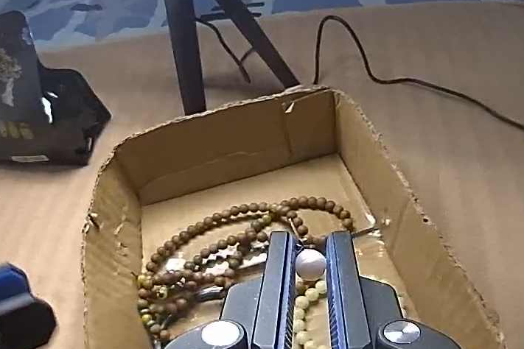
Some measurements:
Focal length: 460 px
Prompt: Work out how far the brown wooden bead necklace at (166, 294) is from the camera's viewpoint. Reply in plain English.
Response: Roughly 249 millimeters from the viewpoint.

